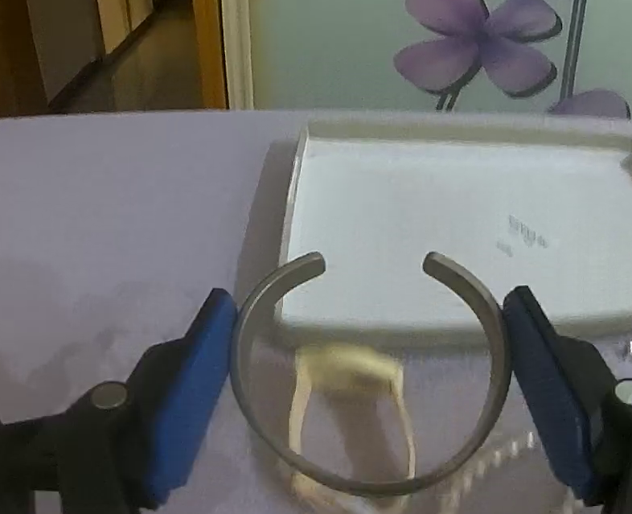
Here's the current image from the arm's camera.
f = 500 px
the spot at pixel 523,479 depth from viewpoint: 19.1 cm
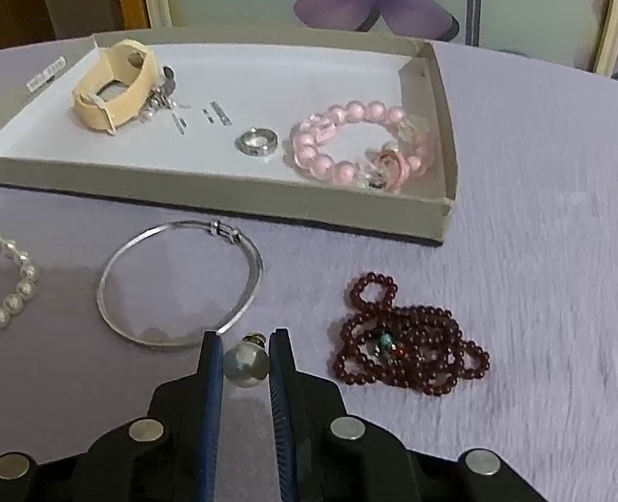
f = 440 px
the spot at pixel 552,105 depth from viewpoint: 30.2 cm
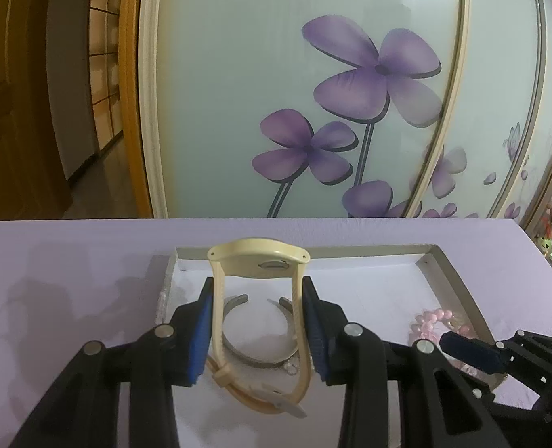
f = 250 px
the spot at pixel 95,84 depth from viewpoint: 160.7 cm
